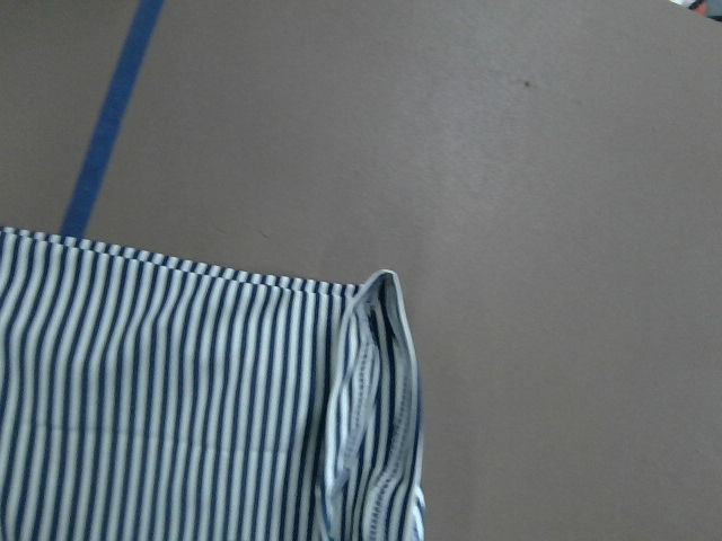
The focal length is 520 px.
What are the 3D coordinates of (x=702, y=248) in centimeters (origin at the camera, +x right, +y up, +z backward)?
(18.7, 1.1, -28.6)

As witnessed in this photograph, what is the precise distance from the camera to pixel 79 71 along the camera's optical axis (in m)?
0.231

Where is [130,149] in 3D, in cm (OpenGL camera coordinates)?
(-10.4, 5.3, -23.3)

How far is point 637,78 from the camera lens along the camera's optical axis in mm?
288

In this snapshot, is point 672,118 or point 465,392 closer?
point 465,392

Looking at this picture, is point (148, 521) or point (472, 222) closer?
point (148, 521)

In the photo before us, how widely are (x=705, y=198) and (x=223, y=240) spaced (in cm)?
26.0

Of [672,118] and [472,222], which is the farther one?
[672,118]

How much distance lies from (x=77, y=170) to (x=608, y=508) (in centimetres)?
29.9

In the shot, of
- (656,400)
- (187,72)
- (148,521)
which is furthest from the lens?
(656,400)

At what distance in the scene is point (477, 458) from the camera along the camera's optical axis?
25.0 cm

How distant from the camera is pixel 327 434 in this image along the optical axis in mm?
220

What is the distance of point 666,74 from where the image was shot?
0.957 feet

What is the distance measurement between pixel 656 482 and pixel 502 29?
0.816 feet

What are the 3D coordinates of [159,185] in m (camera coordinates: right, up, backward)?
(-0.091, 0.037, -0.234)

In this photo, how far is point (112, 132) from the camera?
9.12 inches

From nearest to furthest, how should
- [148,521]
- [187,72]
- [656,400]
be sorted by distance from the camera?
[148,521] < [187,72] < [656,400]

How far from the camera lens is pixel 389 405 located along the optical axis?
0.229 metres

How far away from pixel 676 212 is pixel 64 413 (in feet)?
1.032

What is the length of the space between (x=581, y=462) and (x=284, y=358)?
0.517ft

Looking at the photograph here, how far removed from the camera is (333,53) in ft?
0.837

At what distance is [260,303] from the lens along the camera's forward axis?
23.3 cm

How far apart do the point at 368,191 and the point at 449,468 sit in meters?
0.138
